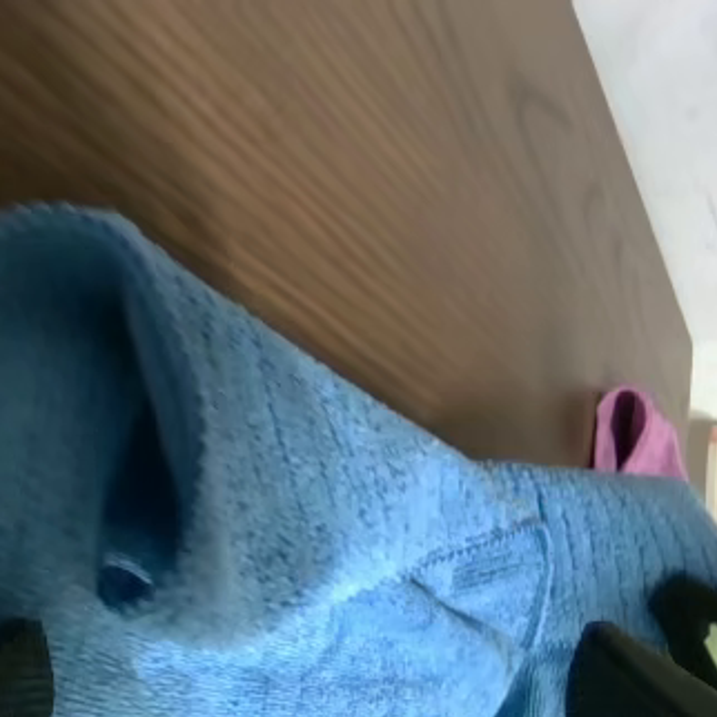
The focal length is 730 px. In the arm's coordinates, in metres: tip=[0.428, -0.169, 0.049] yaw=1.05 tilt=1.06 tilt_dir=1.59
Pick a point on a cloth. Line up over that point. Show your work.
Cloth: at (310, 588)
Going straight down, the gripper lands at: (95, 609)
Gap right in the picture: about 0.030 m
Gap up in the picture: about 0.001 m
Picture right, in the arm's axes = (cos(yaw), sin(yaw)) = (cos(1.05), sin(1.05)) = (0.498, 0.867)
Picture up, in the arm's axes = (-sin(yaw), cos(yaw)) = (-0.867, 0.498)
Move = gap right * picture right + gap up * picture up = 0.030 * (0.498, 0.867) + 0.001 * (-0.867, 0.498) = (0.014, 0.027) m
Goal = tip + move = (0.428, -0.169) + (0.014, 0.027) = (0.442, -0.142) m
Distance to move = sqrt(0.014^2 + 0.027^2) = 0.030 m
Lined up before the move (within 0.02 m)? 0.030 >= 0.02, so no
